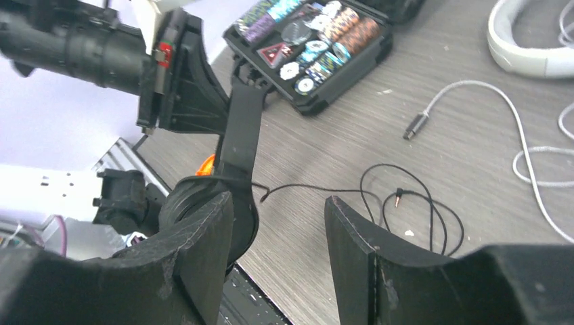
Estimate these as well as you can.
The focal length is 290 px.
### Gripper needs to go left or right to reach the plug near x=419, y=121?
right

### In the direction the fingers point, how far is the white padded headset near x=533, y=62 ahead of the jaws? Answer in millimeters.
259 millimeters

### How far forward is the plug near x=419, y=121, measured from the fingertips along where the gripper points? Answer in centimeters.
24.9 centimeters

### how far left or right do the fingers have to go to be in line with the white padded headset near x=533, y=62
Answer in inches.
12.8 inches right

